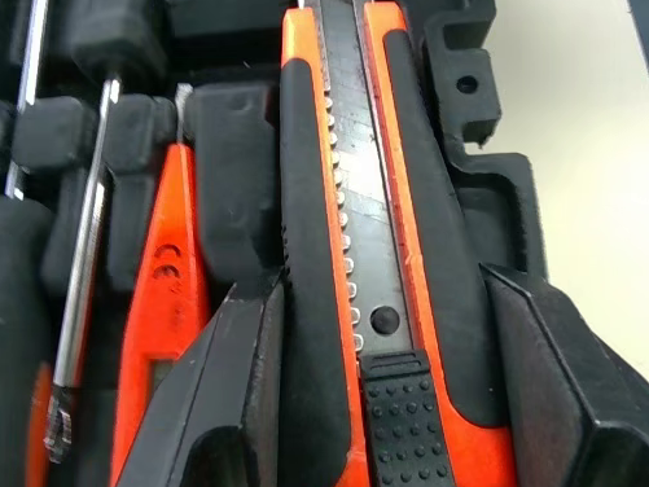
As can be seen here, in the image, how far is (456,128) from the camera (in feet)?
0.354

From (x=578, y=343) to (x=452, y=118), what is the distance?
5.9cm

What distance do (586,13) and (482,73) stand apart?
6.5cm

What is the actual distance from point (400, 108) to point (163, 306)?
0.061 m

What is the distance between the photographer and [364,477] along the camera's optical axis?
7.4 cm

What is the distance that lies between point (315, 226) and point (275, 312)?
0.019 m

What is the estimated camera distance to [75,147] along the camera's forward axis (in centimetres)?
11.9

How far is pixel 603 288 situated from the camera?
0.120 m

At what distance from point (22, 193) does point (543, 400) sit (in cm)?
11.6

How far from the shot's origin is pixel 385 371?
82mm

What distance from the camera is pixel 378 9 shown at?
0.115m

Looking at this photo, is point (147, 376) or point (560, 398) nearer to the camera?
point (560, 398)

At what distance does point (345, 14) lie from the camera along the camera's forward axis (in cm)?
12.6

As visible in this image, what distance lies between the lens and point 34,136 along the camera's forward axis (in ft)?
0.399

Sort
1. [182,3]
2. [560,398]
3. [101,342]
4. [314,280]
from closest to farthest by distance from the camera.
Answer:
1. [560,398]
2. [314,280]
3. [101,342]
4. [182,3]

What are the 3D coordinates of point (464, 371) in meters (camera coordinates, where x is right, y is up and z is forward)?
(0.022, -0.020, 0.081)

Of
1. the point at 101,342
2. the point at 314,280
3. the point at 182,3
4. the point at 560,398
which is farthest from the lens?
the point at 182,3

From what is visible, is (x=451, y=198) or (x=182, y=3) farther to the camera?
(x=182, y=3)

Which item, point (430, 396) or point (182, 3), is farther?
point (182, 3)

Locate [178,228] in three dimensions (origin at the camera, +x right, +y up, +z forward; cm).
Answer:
(-3.1, 0.3, 10.9)

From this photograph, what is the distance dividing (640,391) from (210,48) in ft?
0.406

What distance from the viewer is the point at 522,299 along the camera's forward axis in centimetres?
7.6

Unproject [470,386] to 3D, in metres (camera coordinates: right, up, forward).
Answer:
(0.023, -0.023, 0.079)
